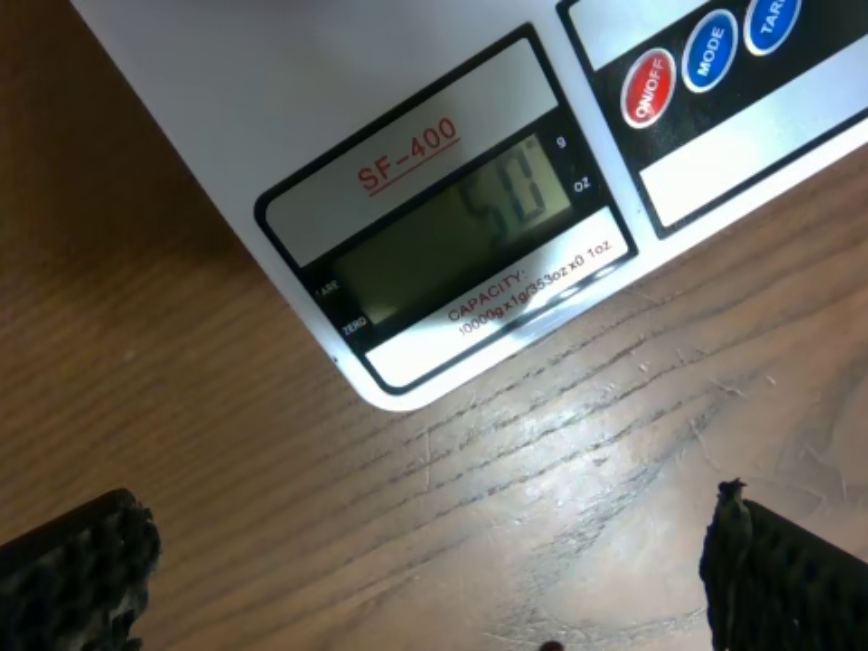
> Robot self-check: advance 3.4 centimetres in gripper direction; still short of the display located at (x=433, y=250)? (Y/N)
Y.
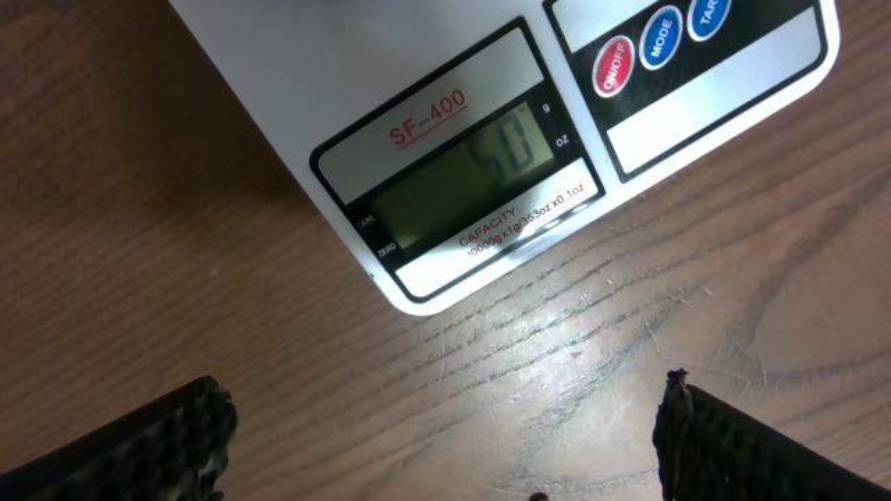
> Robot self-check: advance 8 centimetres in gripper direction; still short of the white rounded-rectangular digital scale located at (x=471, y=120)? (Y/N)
N.
